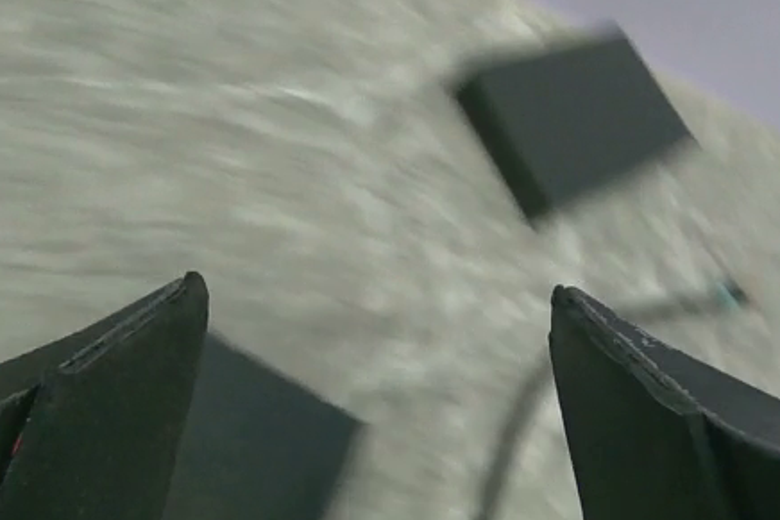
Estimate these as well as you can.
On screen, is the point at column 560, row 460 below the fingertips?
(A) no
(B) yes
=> B
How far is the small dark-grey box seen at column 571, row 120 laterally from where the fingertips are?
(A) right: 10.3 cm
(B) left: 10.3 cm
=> A
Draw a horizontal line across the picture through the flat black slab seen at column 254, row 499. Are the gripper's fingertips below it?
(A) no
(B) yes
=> A
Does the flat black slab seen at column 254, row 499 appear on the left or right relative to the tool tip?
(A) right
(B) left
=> B
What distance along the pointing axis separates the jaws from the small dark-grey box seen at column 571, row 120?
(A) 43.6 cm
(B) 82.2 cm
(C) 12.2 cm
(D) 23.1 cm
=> D
